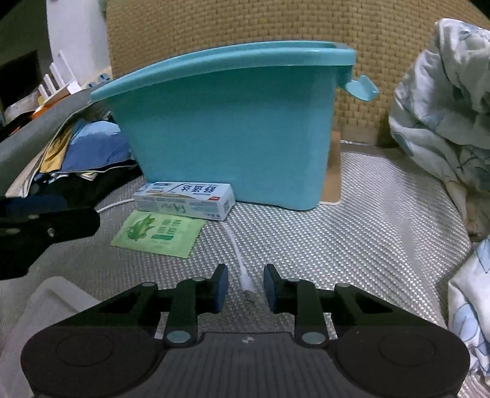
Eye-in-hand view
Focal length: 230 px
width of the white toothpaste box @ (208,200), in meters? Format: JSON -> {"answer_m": 0.036}
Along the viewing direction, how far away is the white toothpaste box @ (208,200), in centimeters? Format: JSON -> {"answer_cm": 21.1}
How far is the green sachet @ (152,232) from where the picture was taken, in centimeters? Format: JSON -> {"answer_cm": 22.8}
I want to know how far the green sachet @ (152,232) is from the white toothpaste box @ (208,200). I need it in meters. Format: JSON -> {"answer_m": 0.073}
